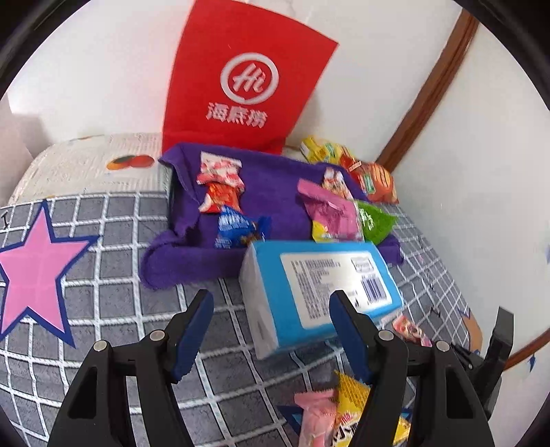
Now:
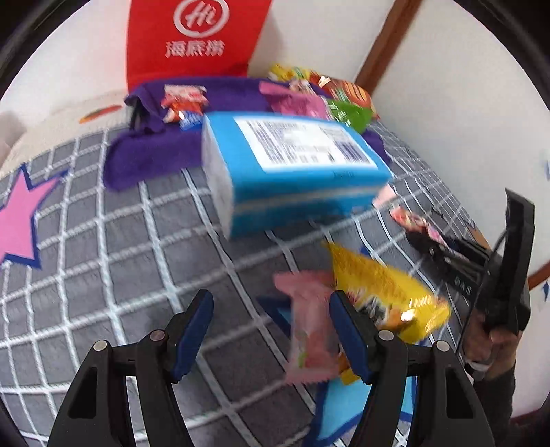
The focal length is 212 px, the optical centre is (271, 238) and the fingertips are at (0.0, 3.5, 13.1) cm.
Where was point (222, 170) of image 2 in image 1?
[265, 312]
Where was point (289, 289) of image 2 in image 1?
[304, 405]
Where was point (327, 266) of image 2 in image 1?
[333, 382]
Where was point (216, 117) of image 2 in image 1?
[263, 251]
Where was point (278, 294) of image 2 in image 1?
[295, 405]
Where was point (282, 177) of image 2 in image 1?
[315, 332]
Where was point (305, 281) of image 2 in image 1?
[316, 399]
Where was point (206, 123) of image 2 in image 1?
[251, 252]
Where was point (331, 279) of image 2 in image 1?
[336, 397]
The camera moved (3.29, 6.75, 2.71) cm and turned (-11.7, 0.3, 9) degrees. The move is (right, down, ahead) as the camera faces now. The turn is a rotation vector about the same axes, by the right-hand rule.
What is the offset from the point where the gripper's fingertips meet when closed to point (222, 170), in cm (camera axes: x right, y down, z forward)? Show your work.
Same point in image 1: (265, 312)
Lens distortion: too large to triangulate
Depth ~ 12.1 cm
Right of the camera ~ -3.0 cm
Down from the camera ~ -4.1 cm
Offset = (right, down, depth) - fingertips = (-3.0, -4.1, 12.1) - (0.0, 3.5, 13.1) = (-3.0, -7.6, -1.0) cm
Between the fingers? no
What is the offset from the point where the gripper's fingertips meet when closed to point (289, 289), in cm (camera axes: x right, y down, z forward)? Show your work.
Same point in image 1: (304, 405)
Lens distortion: too large to triangulate
Depth ~ 12.7 cm
Right of the camera = (x - centre x) * depth / focal length = (289 - 271) * 12.7 / 212 = 1.1 cm
Down from the camera = (y - centre y) * depth / focal length = (289 - 238) * 12.7 / 212 = 3.1 cm
Offset = (right, down, depth) - fingertips = (1.1, 3.1, 12.7) - (0.0, 3.5, 13.1) = (1.1, -0.4, -0.4) cm
Between the fingers? yes
